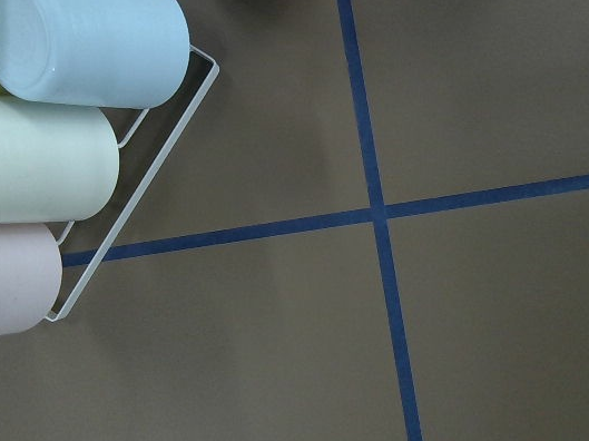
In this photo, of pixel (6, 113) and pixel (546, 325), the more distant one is pixel (546, 325).
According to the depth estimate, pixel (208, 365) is 14.9 inches from the camera.
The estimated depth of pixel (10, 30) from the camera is 9.4 inches.
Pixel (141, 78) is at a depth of 10.8 inches.
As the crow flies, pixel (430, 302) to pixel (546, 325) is 3.1 inches.
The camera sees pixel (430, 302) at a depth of 14.5 inches.
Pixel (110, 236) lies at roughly 15.0 inches from the camera.
